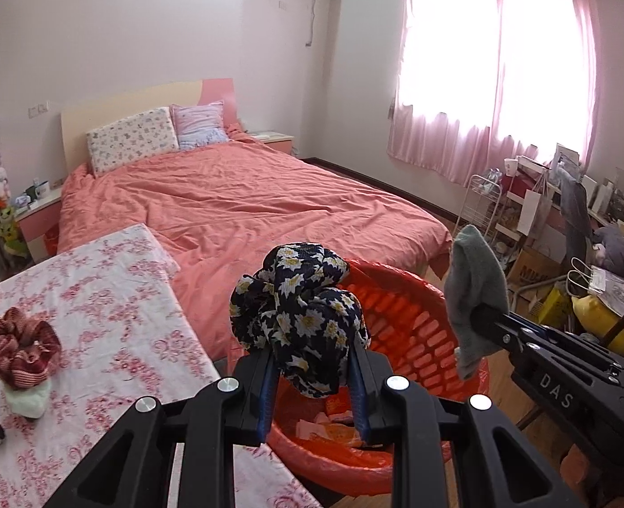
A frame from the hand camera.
From the navy daisy-print scrunchie at pixel (299, 316) to the surface at (154, 85) it is 8.0 ft.
From the surface at (394, 61) to the surface at (207, 49) it is 5.6 ft.
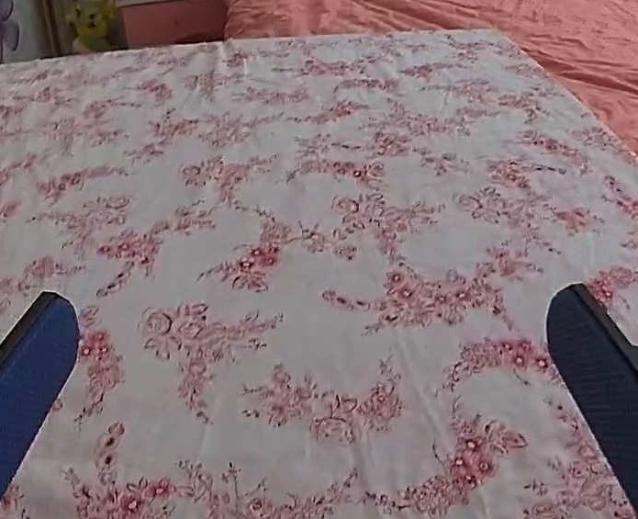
From the flowered cloth at pixel (177, 214) to the surface at (562, 197) it is 0.8 ft.
From the surface at (79, 221) to the surface at (465, 492) it is 0.9 ft.
